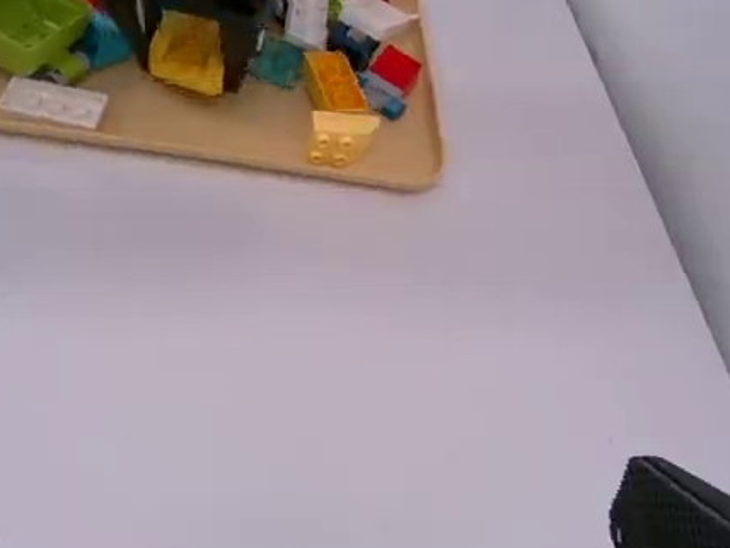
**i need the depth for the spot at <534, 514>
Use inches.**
Depth: 14.8 inches.

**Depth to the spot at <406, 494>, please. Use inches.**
The spot at <406, 494> sits about 14.2 inches away.

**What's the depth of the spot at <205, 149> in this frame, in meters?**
I'd estimate 0.442 meters.

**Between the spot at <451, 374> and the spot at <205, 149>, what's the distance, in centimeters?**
Just about 21.6 centimeters.

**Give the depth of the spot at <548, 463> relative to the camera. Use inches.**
It's roughly 15.6 inches from the lens.

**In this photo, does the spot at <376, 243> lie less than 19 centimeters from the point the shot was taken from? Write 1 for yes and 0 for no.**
0

